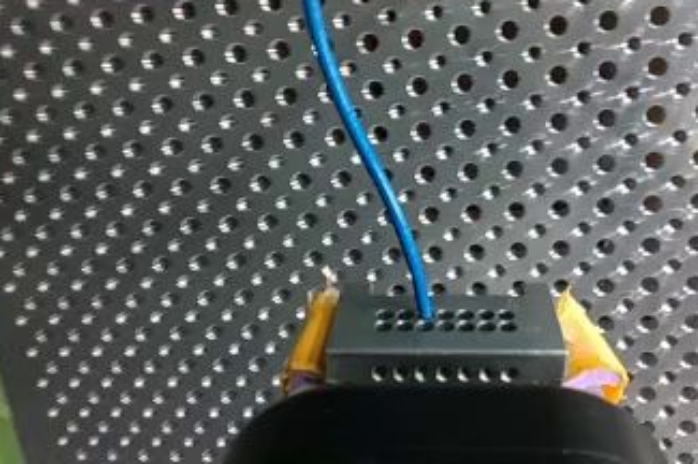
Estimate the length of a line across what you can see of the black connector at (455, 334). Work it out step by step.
Physical size ≈ 4.0 cm
Edges: (329, 334), (561, 334)
Apparent size = 561 - 329 = 232 px
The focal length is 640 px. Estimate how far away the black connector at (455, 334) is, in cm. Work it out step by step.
Distance from the camera = focal length × physical size / apparent size = 640 × 4.0 / 232 = 11.0 cm
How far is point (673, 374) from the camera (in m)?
0.322
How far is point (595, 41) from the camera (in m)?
0.268
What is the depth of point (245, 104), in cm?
29.8
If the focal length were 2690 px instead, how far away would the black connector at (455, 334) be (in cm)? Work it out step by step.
Distance from the camera = focal length × physical size / apparent size = 2690 × 4.0 / 232 = 46.4 cm
